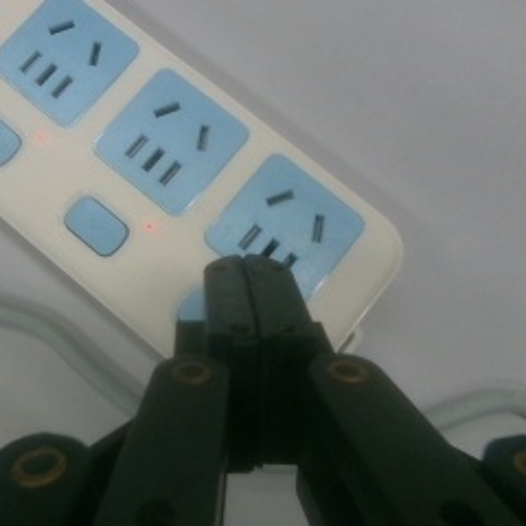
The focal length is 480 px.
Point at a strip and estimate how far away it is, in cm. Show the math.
Pixel: (66, 143)
Edges: (54, 262), (200, 74)
Size in pixels = sqrt((200 - 54)^2 + (262 - 74)^2) = 238 px
Physical size ≈ 7.1 cm
Distance from the camera = focal length * physical size / size in pixels = 480 * 7.1 / 238 = 14.3 cm
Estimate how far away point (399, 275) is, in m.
0.17
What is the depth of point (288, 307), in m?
0.09
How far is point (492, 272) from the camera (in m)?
0.17
